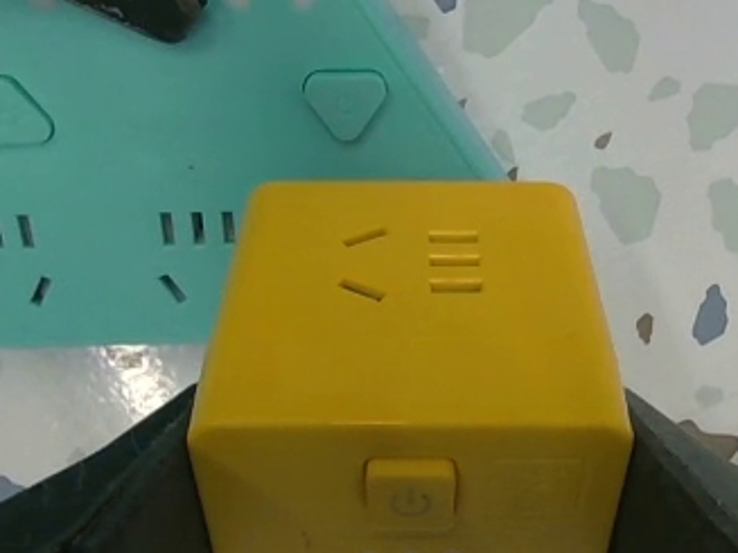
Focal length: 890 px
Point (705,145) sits 22.4 centimetres from the camera.
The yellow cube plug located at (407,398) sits 11.5 centimetres from the camera.
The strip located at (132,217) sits 18.5 centimetres from the camera.
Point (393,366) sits 11.9 centimetres from the camera.
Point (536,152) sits 22.3 centimetres from the camera.
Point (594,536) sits 12.0 centimetres from the camera.
